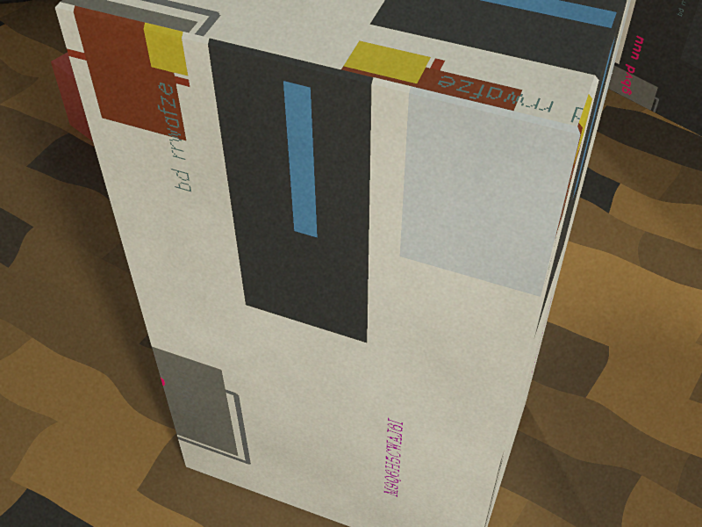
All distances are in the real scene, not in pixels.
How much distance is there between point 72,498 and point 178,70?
0.174 meters

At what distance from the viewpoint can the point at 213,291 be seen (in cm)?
21.6

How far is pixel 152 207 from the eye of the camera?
20.1 cm

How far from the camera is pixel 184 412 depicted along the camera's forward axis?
0.881 feet

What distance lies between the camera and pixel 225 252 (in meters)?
0.203

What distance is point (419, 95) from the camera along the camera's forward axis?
0.151 metres

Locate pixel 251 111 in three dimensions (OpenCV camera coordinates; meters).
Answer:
(-0.018, -0.028, 0.168)

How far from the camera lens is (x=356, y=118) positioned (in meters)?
0.159

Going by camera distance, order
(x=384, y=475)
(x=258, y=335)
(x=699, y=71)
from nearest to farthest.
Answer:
(x=258, y=335)
(x=384, y=475)
(x=699, y=71)

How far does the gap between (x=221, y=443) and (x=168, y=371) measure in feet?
0.111

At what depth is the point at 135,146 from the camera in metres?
0.188

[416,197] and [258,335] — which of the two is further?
[258,335]

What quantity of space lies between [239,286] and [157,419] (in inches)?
4.57

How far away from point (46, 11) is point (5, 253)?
0.161 m

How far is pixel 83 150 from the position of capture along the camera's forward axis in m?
0.396

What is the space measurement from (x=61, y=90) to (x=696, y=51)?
263 mm

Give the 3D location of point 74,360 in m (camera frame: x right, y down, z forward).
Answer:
(-0.097, 0.034, 0.325)

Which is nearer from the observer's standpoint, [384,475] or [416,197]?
[416,197]

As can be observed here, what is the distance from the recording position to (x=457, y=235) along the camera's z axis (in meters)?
0.172

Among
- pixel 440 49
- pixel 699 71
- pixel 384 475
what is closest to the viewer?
pixel 440 49

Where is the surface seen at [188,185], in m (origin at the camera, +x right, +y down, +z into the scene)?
(-0.034, -0.016, 0.191)

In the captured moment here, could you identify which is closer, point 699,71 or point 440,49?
point 440,49

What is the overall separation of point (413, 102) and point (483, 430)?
0.309ft
